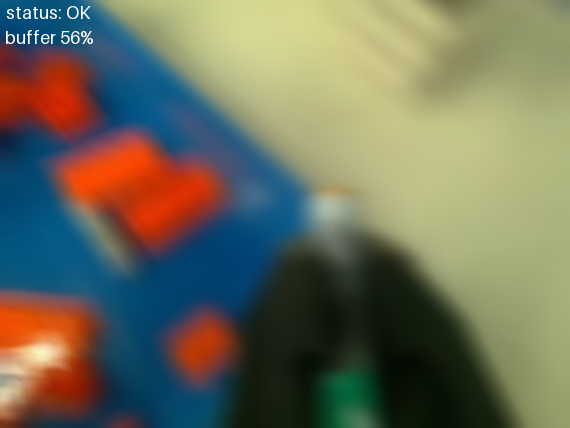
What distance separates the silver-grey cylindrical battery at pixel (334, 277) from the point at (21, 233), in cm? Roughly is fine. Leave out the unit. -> 20
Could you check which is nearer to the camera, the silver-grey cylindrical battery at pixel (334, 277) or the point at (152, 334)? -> silver-grey cylindrical battery at pixel (334, 277)
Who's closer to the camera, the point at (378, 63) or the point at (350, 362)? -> point at (350, 362)
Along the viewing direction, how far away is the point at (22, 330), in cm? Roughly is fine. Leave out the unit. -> 18
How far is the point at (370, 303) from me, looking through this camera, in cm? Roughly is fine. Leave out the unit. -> 7
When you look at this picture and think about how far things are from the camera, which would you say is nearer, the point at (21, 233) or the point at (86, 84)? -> point at (21, 233)
